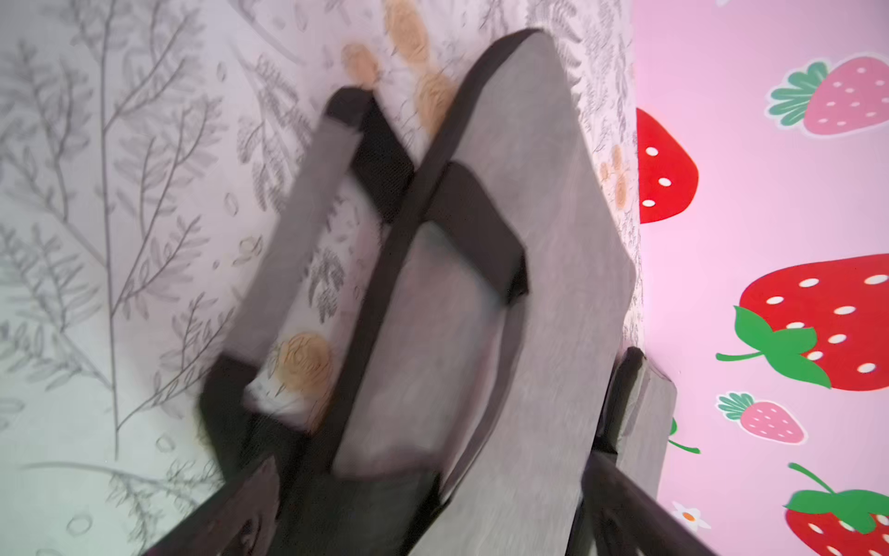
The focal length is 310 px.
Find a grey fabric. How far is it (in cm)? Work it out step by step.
Position in the image: (264, 307)
Edges: (242, 360), (344, 124)
Size in pixels = sqrt((344 - 242)**2 + (360 - 124)**2) = 257 px
True size ~ 11.3 cm
Depth = focal length * true size / size in pixels = 310 * 11.3 / 257 = 13.6 cm
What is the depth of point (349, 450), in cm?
13.1
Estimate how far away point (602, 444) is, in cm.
34.0
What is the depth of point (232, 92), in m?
0.127
